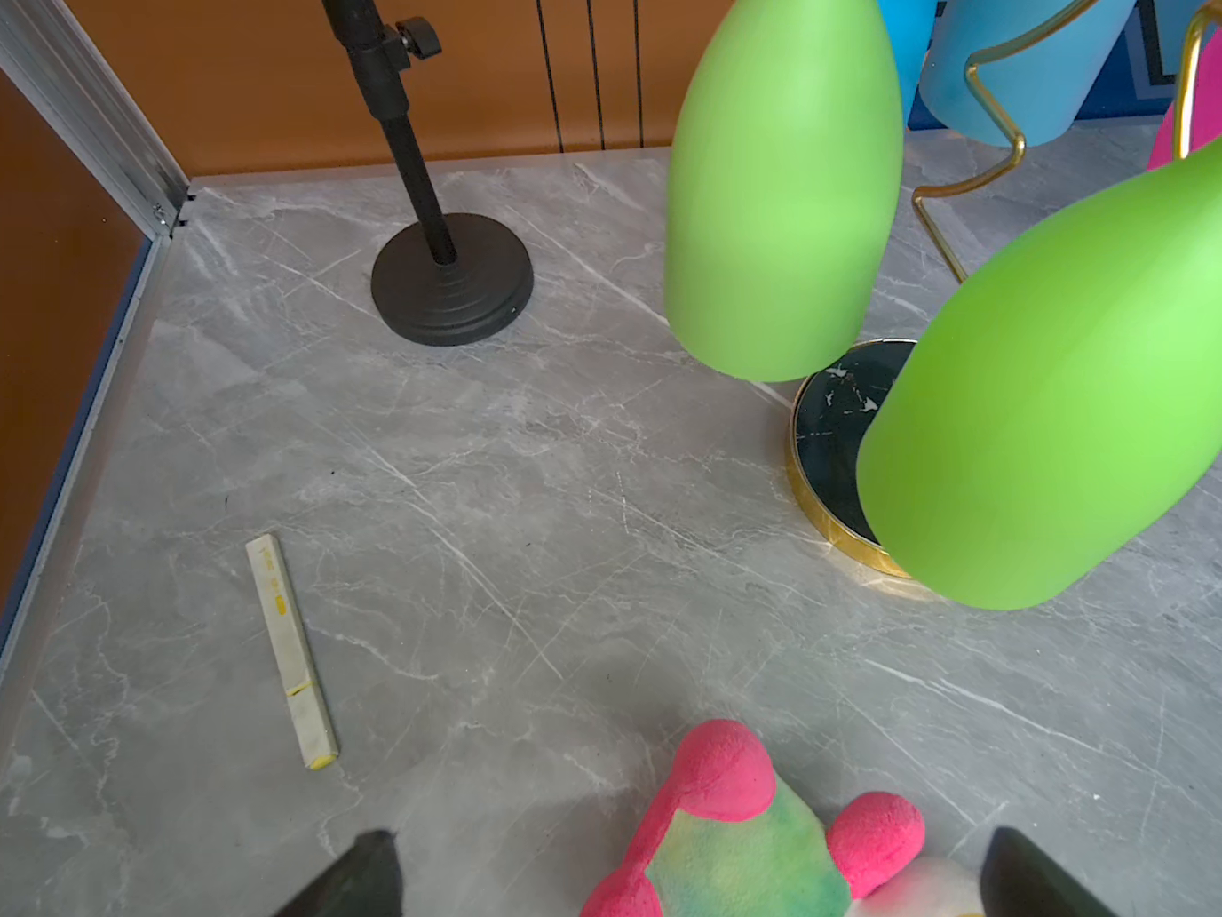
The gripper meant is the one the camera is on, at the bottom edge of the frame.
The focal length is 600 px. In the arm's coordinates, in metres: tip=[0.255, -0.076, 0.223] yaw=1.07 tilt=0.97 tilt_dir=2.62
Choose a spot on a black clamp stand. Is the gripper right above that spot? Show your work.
Black clamp stand: pixel (450, 275)
Spot straight below the gripper: (673, 875)
Gap right in the picture ≈ -0.156 m
Gap up in the picture ≈ 0.341 m
Picture right, in the arm's axes = (cos(yaw), sin(yaw)) = (cos(1.07), sin(1.07)) = (0.480, 0.877)
Picture up, in the arm's axes = (-sin(yaw), cos(yaw)) = (-0.877, 0.480)
Move = gap right · picture right + gap up · picture up = -0.156 · (0.480, 0.877) + 0.341 · (-0.877, 0.480) = (-0.374, 0.027) m
Target = tip + move = (0.255, -0.076) + (-0.374, 0.027) = (-0.119, -0.049) m
Distance to move = √((-0.374)² + 0.027²) = 0.375 m
Lined up (within 0.02 m)? 0.375 ≥ 0.02, so no
